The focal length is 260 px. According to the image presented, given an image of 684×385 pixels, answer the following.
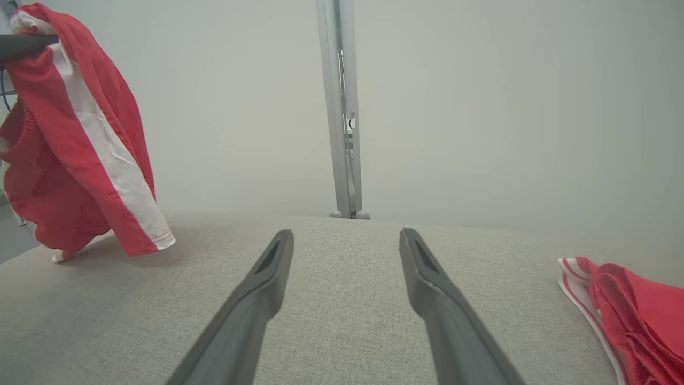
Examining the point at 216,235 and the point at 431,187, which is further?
the point at 431,187

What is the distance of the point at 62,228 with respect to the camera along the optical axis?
31.9 cm

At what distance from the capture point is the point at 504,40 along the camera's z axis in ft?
1.552

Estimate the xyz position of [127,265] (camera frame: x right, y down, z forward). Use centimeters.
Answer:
(-28.4, 6.8, 34.2)

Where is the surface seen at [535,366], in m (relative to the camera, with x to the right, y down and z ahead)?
(0.140, 0.111, 0.187)

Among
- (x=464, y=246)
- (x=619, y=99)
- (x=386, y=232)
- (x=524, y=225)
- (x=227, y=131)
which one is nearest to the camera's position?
(x=464, y=246)

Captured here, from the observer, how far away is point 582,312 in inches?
8.86

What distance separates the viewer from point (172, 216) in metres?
0.492

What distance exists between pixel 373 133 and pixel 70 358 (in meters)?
0.607

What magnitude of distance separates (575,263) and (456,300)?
0.251m

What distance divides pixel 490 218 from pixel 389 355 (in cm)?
54.1

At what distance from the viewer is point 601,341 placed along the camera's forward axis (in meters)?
0.198

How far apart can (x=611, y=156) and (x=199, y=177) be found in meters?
1.037

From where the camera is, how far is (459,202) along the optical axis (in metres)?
0.637

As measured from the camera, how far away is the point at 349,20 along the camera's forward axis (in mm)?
539

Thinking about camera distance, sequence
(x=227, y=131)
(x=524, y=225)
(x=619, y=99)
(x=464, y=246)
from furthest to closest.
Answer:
1. (x=227, y=131)
2. (x=524, y=225)
3. (x=619, y=99)
4. (x=464, y=246)

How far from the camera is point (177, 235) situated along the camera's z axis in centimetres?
41.1

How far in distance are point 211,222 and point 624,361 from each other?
51.4 cm

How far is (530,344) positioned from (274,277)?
223mm

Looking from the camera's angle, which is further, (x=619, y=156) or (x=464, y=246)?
(x=619, y=156)

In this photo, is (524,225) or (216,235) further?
(524,225)

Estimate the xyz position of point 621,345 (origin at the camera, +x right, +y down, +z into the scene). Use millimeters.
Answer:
(199, 94, 176)

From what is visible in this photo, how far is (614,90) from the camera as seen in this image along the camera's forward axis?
0.450 metres
